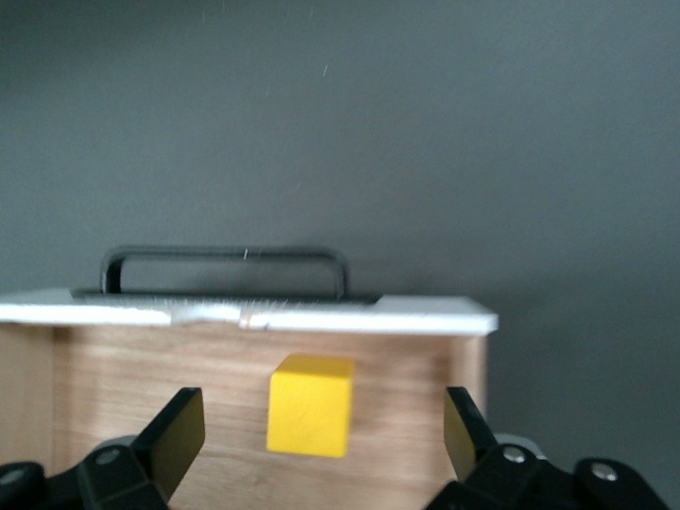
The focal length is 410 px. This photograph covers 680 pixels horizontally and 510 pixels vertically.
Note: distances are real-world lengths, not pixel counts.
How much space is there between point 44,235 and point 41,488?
1.353 feet

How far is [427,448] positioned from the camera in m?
0.295

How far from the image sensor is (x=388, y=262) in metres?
0.407

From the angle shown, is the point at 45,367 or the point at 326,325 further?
the point at 45,367

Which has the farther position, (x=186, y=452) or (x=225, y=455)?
(x=225, y=455)

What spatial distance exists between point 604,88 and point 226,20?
1.203 feet

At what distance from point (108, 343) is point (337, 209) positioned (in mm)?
227

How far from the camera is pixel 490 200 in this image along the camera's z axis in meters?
0.396

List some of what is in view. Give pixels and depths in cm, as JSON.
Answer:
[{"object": "block", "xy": [310, 404], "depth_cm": 23.9}]

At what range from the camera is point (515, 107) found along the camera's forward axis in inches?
15.29

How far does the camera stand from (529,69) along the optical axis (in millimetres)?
385

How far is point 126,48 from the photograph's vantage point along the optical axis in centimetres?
40.8

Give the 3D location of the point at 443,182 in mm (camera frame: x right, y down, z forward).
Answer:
(98, -72, 398)

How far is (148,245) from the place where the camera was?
1.382ft

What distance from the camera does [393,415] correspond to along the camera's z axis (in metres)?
0.295

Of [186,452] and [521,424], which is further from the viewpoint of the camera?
[521,424]

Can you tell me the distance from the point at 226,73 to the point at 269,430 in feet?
1.096

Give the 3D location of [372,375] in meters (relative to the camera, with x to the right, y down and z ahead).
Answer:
(0.021, 0.085, 0.294)
